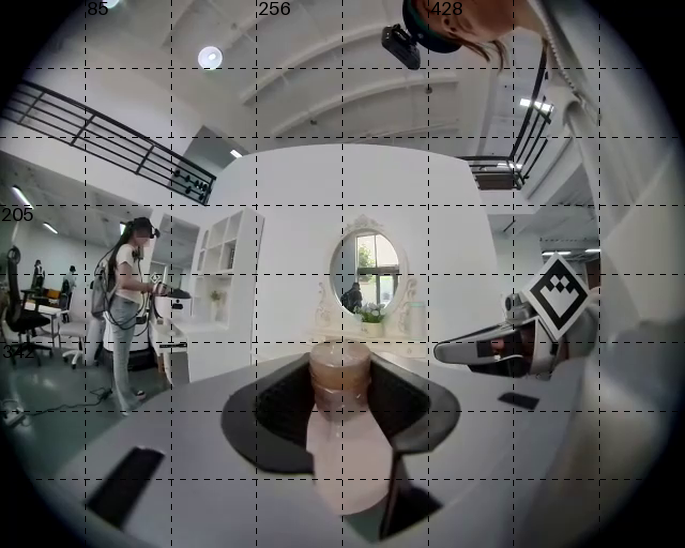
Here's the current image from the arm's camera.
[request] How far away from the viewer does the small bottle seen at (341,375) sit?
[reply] about 8.6 cm
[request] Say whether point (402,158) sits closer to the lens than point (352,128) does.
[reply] yep
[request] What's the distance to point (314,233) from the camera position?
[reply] about 125.0 cm
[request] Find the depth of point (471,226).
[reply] about 81.1 cm
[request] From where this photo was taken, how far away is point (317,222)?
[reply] about 125.7 cm
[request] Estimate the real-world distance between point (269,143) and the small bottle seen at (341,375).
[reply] about 618.1 cm
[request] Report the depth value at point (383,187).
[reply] about 108.2 cm
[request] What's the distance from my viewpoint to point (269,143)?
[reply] about 401.5 cm
